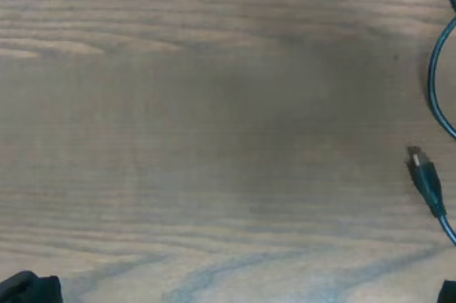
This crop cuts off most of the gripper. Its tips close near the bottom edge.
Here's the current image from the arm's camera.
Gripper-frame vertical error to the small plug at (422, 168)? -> 102 mm down.
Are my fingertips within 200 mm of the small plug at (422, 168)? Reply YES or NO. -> NO.
